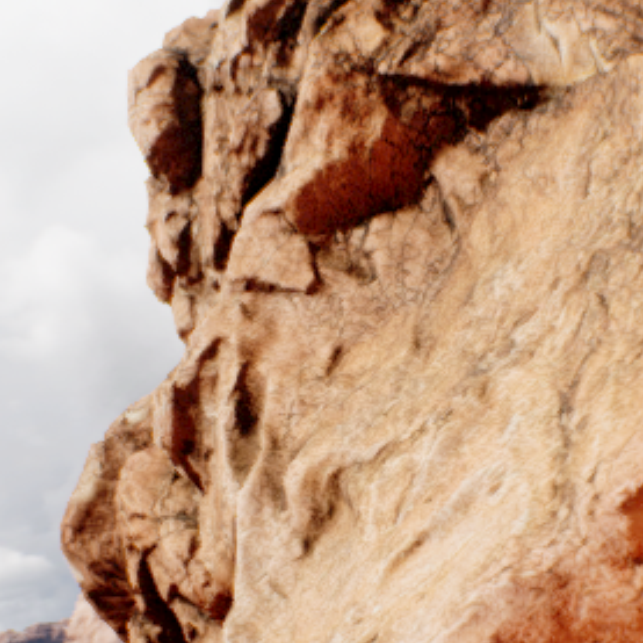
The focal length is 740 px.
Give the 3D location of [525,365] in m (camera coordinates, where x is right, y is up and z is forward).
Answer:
(3.35, -0.77, 12.01)

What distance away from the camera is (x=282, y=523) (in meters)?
12.7

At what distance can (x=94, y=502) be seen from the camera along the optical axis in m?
32.6

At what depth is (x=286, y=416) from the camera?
14460 mm

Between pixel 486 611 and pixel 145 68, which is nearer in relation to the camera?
pixel 486 611

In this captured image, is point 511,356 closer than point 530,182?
Yes

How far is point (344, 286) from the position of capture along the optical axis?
54.8ft

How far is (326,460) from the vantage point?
12.7 meters

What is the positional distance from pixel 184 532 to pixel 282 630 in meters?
6.94

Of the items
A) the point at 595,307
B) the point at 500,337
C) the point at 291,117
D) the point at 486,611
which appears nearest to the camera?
the point at 486,611

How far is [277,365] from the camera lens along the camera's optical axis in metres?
15.5

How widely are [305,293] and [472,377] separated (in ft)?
17.9

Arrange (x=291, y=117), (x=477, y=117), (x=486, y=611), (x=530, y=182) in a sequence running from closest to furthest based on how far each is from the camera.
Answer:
(x=486, y=611)
(x=530, y=182)
(x=477, y=117)
(x=291, y=117)

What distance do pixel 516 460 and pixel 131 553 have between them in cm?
1381

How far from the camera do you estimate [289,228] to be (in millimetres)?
17607

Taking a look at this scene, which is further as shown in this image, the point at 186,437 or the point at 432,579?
the point at 186,437

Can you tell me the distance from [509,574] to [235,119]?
14.4 m

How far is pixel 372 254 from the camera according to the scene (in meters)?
17.1

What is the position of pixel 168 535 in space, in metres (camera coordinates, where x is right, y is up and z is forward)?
(-3.68, -5.19, 17.53)

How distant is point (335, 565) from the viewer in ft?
37.5

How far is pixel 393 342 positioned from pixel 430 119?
20.1 feet

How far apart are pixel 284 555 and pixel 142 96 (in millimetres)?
14848

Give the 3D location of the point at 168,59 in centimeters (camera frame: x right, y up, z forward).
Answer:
(-426, 717, 2317)
